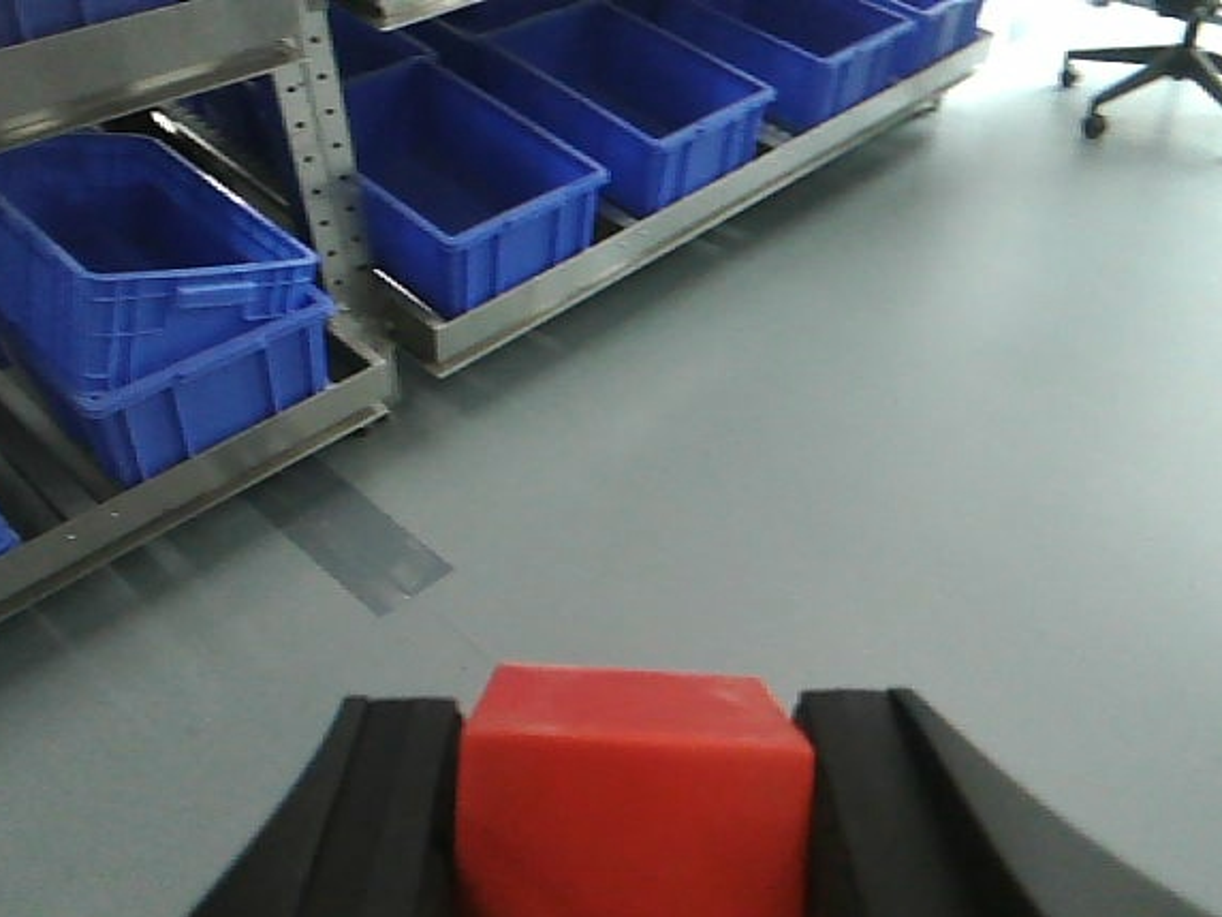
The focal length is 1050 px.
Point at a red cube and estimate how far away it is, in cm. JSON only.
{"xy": [635, 800], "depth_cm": 9.9}
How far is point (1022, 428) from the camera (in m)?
1.838
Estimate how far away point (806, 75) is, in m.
2.221
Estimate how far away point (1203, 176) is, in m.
2.622
